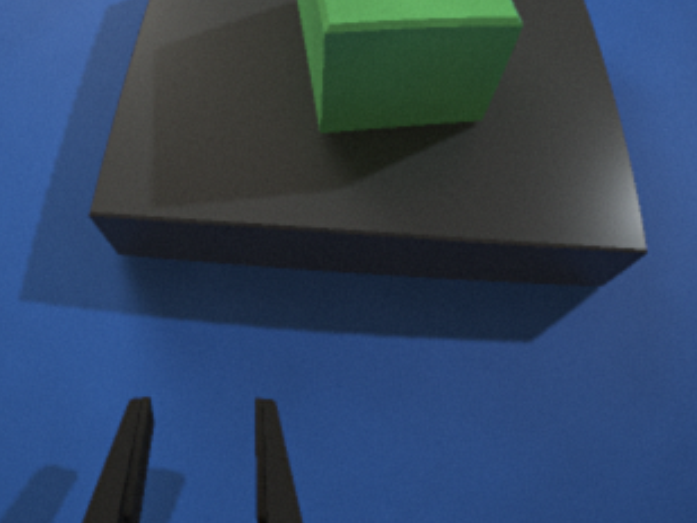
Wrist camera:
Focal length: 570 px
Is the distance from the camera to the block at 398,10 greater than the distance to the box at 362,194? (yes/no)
no
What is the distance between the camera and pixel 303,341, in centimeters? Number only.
15.6
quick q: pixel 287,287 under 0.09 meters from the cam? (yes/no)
no
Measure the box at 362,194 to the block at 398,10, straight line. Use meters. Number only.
0.047
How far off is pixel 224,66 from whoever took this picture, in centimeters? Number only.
15.2
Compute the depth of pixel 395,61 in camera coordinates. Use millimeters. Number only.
122
